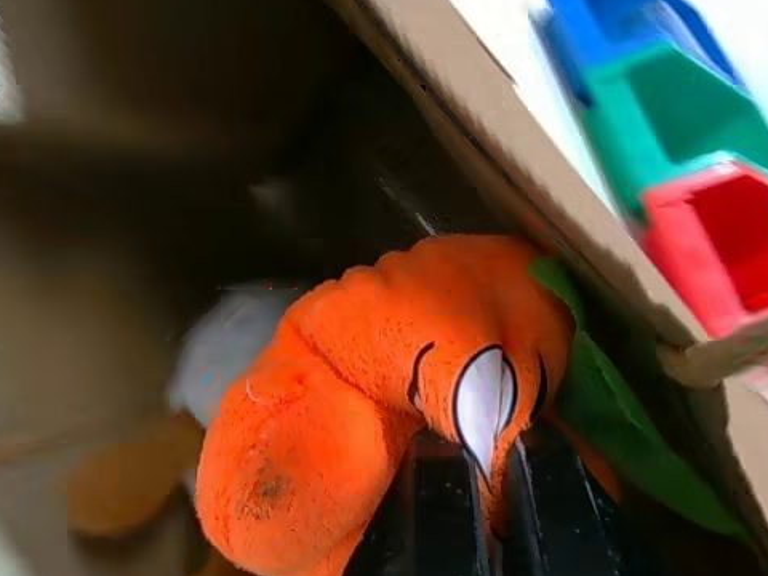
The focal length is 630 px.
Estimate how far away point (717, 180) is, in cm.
42.7
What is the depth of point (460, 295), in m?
0.10
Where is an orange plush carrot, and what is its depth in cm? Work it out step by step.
Location: (442, 338)
Opposite edges: (198, 505), (571, 322)
Span in pixels = √((571 − 198)² + (505 − 322)²) = 415 px
True span ≈ 6.4 cm
Depth = focal length × true span / span in pixels = 630 × 6.4 / 415 = 9.7 cm
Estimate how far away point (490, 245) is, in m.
0.11
